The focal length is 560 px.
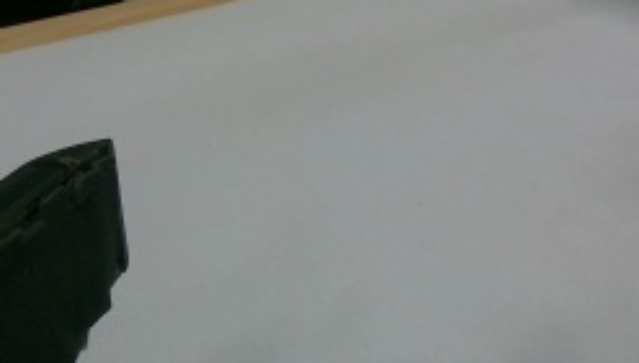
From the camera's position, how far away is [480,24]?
15.52 inches

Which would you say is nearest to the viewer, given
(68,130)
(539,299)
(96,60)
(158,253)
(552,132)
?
(539,299)

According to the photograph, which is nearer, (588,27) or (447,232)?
(447,232)

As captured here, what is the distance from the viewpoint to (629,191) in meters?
0.26

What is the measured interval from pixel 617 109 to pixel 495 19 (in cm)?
12.8

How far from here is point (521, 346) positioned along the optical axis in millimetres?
200

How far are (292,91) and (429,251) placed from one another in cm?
14.5

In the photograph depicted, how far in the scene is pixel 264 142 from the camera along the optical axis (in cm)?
29.8

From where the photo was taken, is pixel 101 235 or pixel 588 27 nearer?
pixel 101 235

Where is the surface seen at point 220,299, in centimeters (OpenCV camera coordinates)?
(-3.8, 4.6, 22.2)

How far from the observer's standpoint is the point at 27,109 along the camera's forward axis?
1.092 ft

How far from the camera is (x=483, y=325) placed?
0.21 metres

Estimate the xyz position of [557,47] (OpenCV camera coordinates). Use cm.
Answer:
(16.0, -9.0, 36.3)

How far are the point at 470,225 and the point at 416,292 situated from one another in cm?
4.6

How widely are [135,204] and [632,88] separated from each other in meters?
0.29

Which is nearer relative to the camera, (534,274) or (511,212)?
(534,274)

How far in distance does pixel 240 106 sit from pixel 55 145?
101 mm

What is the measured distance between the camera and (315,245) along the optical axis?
0.791 feet

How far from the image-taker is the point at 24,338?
73 millimetres

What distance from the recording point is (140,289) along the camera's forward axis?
0.23 metres

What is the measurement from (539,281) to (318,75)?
18.8 cm

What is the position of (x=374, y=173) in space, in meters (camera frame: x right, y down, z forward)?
(0.027, -0.004, 0.275)

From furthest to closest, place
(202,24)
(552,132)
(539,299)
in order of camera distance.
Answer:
(202,24)
(552,132)
(539,299)
